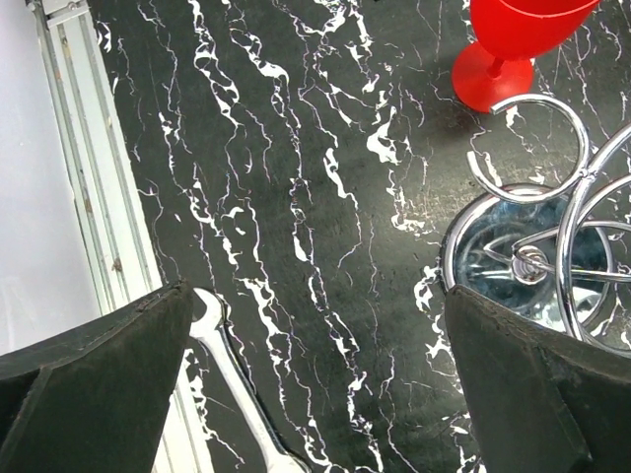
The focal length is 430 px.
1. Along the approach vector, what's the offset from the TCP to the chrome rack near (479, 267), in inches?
6.0 inches
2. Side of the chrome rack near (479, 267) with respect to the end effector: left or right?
right
